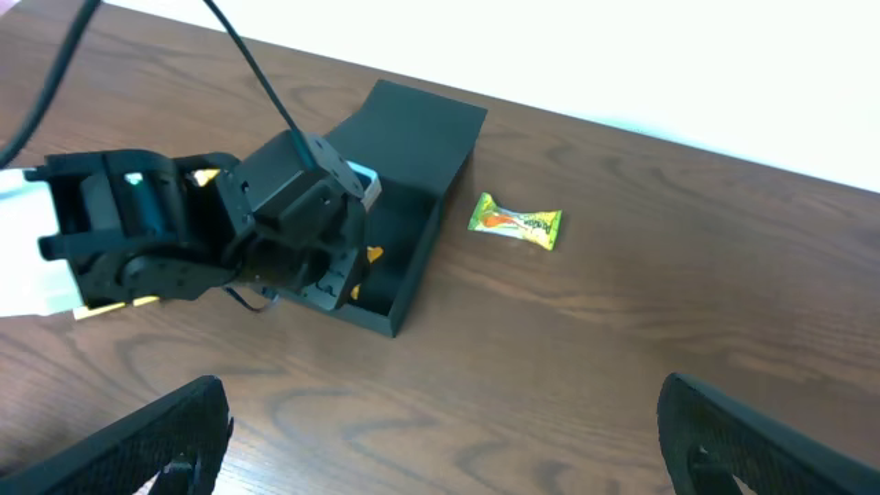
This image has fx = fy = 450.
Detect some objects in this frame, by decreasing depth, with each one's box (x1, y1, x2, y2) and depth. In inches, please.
1. black box: [326, 80, 487, 337]; 27.0 in
2. green snack packet: [469, 192, 562, 250]; 24.6 in

